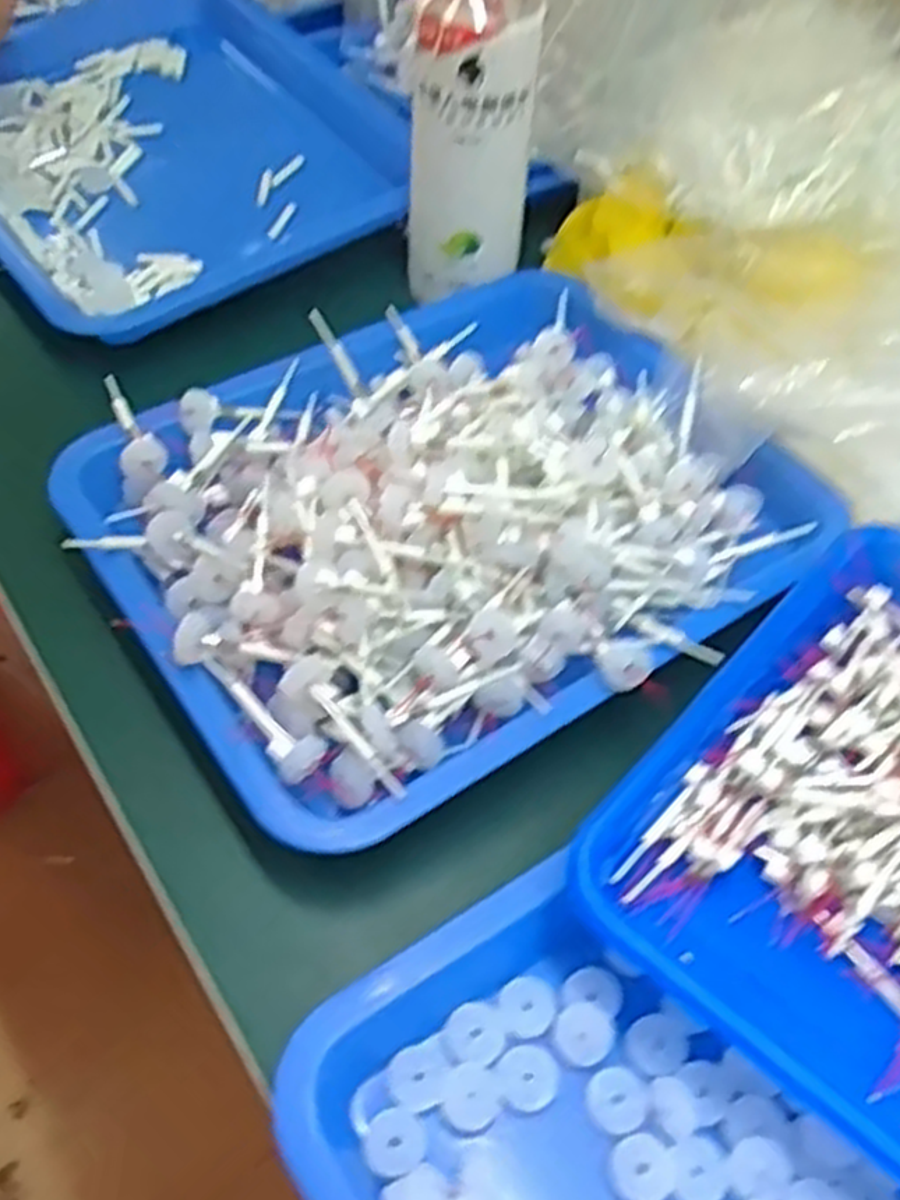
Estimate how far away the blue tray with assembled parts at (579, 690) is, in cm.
49.9
